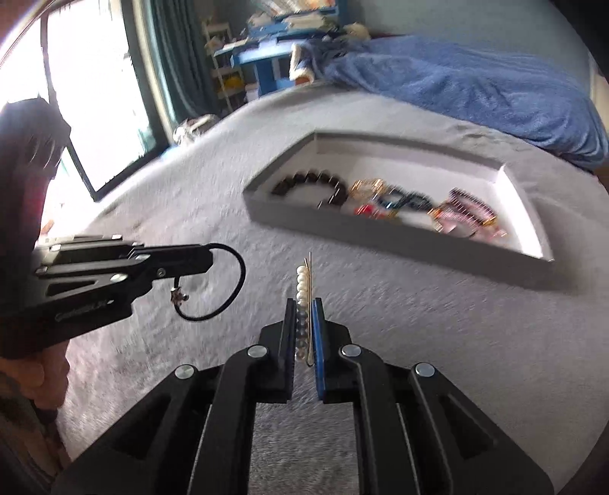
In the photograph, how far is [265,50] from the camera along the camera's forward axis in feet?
3.60

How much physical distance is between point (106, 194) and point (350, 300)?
2.16 meters

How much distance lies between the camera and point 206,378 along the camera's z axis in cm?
6.8

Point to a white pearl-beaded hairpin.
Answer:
(305,281)

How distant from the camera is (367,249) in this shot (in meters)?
0.19

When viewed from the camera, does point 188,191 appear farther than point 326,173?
Yes

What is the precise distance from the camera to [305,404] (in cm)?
11.2

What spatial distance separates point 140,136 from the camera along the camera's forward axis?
1492 mm

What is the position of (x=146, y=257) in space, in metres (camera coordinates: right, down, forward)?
(-0.082, 0.004, 0.104)

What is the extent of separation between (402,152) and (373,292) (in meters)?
0.23

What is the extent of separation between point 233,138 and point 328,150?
22.7cm

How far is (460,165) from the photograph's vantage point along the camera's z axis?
9.98 inches

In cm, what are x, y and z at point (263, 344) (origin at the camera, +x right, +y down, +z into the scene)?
(-1.5, 3.6, 8.5)

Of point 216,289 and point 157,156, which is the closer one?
point 216,289

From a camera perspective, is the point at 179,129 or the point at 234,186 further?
the point at 179,129

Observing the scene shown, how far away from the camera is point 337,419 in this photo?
0.341ft

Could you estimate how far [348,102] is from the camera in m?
0.61

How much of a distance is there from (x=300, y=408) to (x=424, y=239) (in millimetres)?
140
